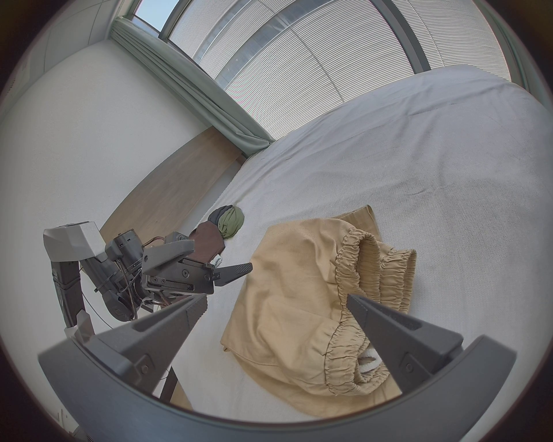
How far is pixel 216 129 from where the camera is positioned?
1208mm

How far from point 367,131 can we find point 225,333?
587 millimetres

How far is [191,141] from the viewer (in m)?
1.023

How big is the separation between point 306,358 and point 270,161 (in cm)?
78.8

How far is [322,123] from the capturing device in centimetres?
69.8

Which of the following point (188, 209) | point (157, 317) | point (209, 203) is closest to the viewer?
point (157, 317)

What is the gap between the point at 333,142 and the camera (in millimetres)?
449

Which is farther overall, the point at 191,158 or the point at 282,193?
the point at 191,158

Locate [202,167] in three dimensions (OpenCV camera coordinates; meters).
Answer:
(-0.572, -0.425, 1.063)

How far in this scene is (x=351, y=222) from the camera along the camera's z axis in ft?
0.672

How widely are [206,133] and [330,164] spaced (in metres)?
1.240

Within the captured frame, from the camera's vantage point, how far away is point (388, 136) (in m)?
0.278

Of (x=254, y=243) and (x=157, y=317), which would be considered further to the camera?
(x=254, y=243)

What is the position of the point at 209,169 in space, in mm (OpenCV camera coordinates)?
(-530, -420, 1105)

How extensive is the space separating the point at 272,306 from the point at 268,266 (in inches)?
2.62

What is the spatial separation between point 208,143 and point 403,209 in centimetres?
139.0

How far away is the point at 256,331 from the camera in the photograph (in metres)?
0.163

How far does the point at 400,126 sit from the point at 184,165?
1.227 m

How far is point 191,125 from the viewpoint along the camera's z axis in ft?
3.542

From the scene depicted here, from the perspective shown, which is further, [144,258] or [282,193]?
[282,193]

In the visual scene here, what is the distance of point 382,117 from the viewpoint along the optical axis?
349mm

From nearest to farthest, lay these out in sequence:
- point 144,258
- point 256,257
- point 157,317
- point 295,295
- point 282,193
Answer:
point 157,317
point 144,258
point 295,295
point 256,257
point 282,193

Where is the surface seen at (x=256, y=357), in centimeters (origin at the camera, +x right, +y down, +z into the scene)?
(-2.1, 15.6, 13.4)
